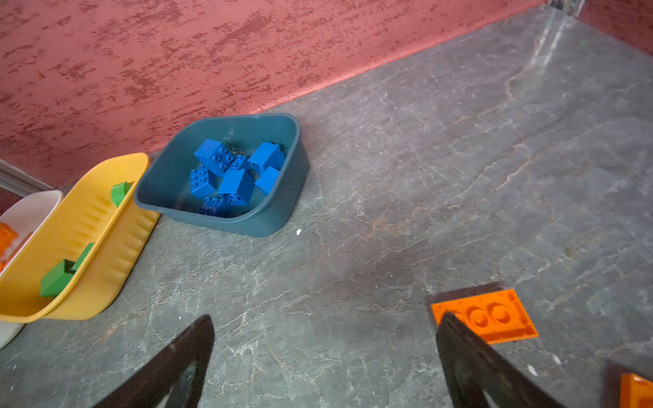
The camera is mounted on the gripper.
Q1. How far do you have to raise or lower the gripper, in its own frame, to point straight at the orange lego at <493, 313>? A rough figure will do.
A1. 7 centimeters down

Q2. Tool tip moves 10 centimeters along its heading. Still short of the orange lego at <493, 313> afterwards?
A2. no

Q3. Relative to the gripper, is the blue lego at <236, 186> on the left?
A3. yes

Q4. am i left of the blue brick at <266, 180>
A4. no

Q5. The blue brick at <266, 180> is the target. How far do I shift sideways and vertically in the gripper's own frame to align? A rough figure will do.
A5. 7 centimeters left / 3 centimeters down

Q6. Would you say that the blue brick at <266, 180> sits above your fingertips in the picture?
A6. yes

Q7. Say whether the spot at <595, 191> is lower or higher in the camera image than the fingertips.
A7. higher

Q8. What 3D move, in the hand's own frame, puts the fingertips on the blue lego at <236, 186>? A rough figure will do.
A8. 12 centimeters left / 4 centimeters down / 23 centimeters forward

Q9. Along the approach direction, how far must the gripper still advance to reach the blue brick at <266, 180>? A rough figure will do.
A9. around 22 centimeters

